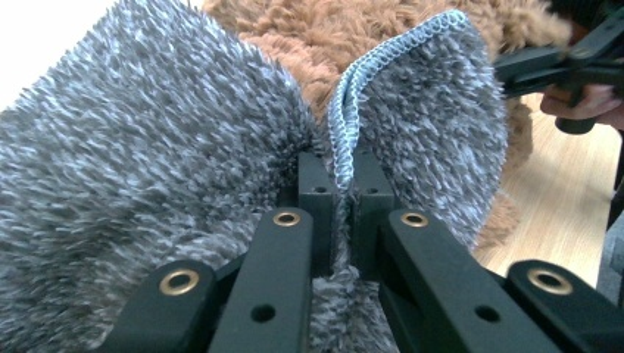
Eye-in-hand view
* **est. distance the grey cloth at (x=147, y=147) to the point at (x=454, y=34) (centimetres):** 11.9
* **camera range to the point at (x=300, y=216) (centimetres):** 7.5
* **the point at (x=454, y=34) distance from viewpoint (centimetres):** 11.5
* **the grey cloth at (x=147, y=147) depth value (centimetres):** 11.5
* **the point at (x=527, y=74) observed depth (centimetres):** 18.8
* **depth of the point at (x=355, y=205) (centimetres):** 8.6
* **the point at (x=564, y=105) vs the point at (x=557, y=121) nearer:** point at (x=564, y=105)
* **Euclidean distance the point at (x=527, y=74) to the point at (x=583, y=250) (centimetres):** 16.2
